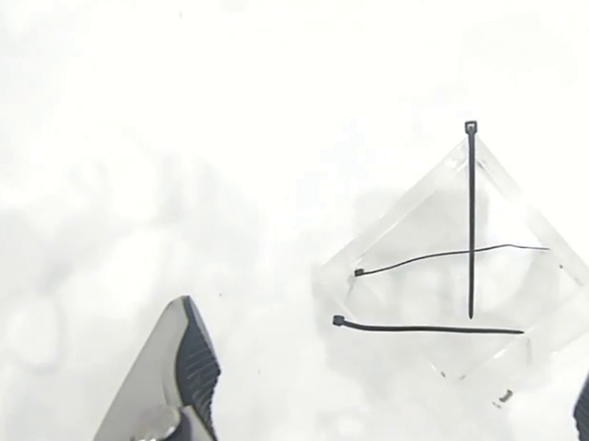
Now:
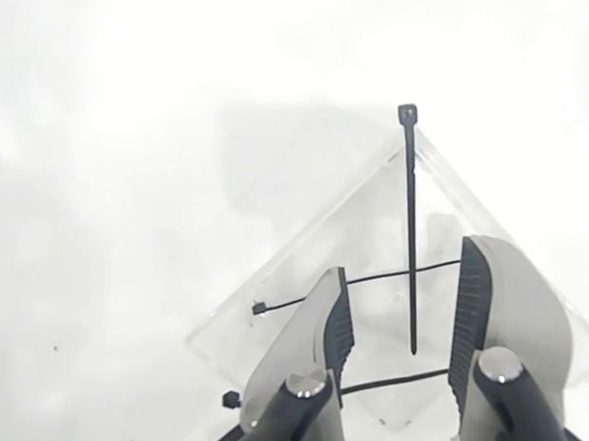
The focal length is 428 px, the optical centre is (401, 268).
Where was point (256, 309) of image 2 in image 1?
[357, 272]
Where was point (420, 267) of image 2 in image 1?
[478, 248]
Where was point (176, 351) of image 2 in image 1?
[296, 300]
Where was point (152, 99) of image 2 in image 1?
[305, 125]
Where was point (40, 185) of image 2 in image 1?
[230, 179]
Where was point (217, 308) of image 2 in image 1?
[328, 270]
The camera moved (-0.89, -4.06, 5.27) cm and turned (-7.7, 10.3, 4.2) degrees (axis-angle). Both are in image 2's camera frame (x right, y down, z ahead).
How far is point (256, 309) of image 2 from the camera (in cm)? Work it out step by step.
In image 1: (357, 272)
Lens distortion: small
Without the rotation = (357, 272) rotated by (7.7, -10.3, -4.2) degrees = (274, 219)
Parallax in y = 219 − 309 = -90 px
Pixels from centre = 219 − 268 = -49 px
Depth = (focal length × move down − pixels from centre × move ahead) / parallax = (428 × (-4.06) − (-49) × 5.27) / (-90) = (-1737.68 − (-258.23)) / (-90) = -1479.45 / (-90) = 16.4 cm
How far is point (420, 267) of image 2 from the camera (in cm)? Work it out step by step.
In image 1: (478, 248)
Lens distortion: small
Without the rotation = (478, 248) rotated by (7.7, -10.3, -4.2) degrees = (397, 188)
Parallax in y = 188 − 267 = -79 px
Pixels from centre = 188 − 268 = -80 px
Depth = (focal length × move down − pixels from centre × move ahead) / parallax = (428 × (-4.06) − (-80) × 5.27) / (-79) = (-1737.68 − (-421.6)) / (-79) = -1316.08 / (-79) = 16.7 cm
